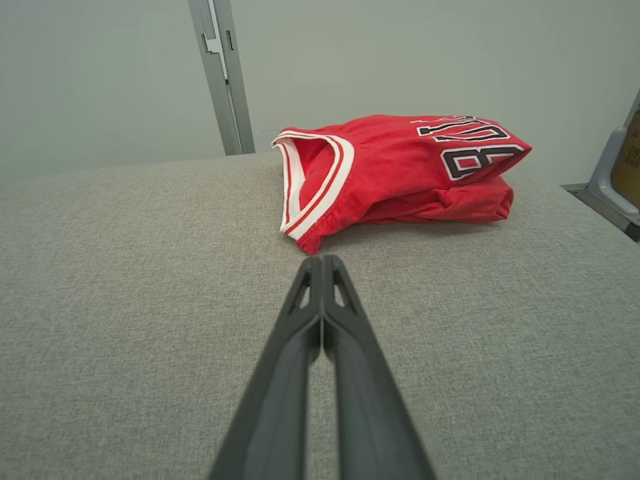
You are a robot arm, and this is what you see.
### The spot at pixel <42, 453> vs the spot at pixel <200, 121>, which is nearer the lens?
The spot at pixel <42, 453>

### Which is the more faraway one, the spot at pixel <161, 236> or the spot at pixel <88, 99>?
The spot at pixel <88, 99>

### how far away is the spot at pixel <481, 48> from the camera in this shot
No need to be exact. Spell it out.
Sixty-three centimetres

### From the viewpoint of this shot, is the spot at pixel <408, 296> under 11 centimetres away?
No

